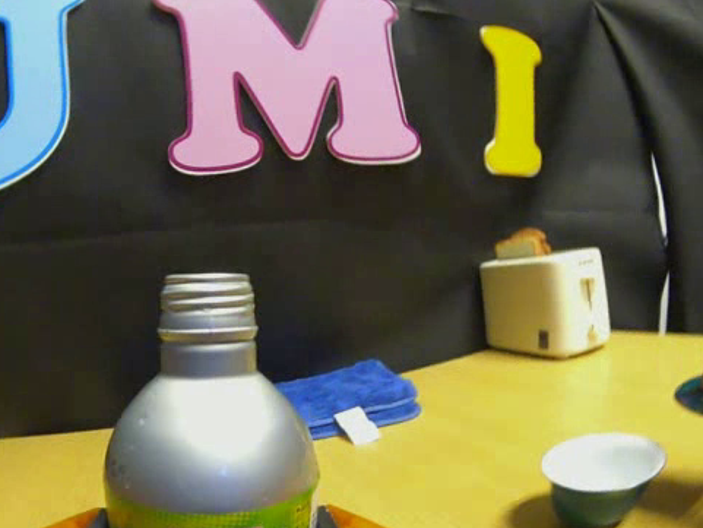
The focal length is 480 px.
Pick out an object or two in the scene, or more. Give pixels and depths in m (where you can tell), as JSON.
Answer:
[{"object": "wooden tabletop", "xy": [447, 495], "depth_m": 0.302}, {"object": "silver-and-green metal water bottle", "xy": [209, 524]}]

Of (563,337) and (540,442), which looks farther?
(563,337)

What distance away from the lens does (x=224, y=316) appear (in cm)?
10.8

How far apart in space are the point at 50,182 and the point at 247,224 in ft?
0.767

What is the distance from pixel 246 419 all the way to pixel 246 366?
0.016 m

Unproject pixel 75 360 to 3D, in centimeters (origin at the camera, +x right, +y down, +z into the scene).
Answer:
(-31.2, 12.6, 45.6)

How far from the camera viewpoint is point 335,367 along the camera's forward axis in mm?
628

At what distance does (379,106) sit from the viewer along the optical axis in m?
0.604

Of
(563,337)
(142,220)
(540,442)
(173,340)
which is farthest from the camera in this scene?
(563,337)

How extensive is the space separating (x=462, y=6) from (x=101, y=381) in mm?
870

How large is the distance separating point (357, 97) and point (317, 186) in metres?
0.150

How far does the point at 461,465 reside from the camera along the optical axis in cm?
35.3

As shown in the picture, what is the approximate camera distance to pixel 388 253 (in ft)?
2.135

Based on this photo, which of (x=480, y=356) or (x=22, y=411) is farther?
(x=480, y=356)

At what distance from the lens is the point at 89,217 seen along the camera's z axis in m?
0.442

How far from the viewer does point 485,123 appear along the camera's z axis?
0.729 m

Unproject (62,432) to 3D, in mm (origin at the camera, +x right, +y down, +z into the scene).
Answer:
(-342, 236, 454)

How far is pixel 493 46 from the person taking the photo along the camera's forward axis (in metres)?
0.735
